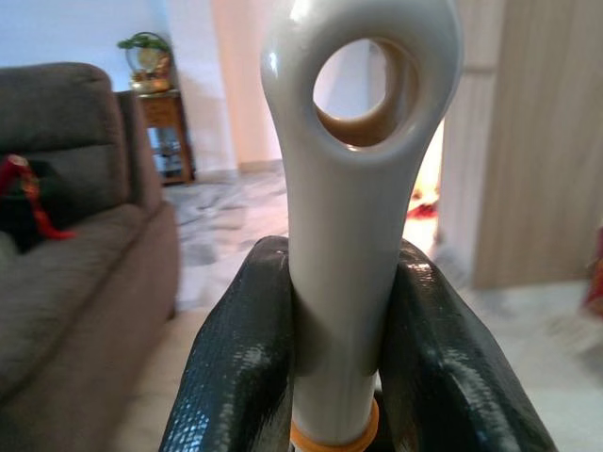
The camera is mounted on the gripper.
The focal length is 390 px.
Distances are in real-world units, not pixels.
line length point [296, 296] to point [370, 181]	2.6 centimetres.
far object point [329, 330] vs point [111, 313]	Point [111, 313].
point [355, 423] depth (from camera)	9.1 centimetres.
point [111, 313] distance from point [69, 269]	12.8 centimetres.
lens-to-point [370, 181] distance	6.1 centimetres.
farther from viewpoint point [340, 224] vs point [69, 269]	Point [69, 269].
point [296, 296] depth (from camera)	7.3 centimetres.
